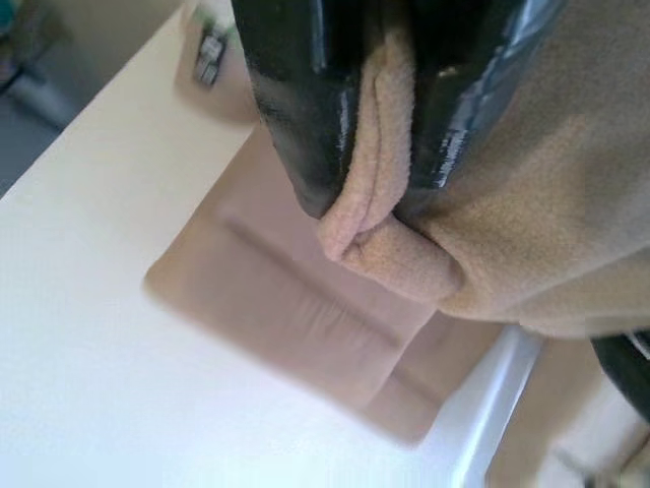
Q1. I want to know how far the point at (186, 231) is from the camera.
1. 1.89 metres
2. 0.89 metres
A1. 2. 0.89 metres

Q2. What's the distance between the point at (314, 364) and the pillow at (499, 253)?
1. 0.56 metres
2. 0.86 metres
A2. 2. 0.86 metres

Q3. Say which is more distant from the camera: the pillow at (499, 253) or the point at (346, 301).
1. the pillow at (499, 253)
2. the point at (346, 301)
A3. 2. the point at (346, 301)

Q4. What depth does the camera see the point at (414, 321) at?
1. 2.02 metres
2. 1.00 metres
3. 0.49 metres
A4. 2. 1.00 metres

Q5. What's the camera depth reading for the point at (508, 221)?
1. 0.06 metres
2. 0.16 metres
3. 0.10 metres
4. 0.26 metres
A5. 3. 0.10 metres

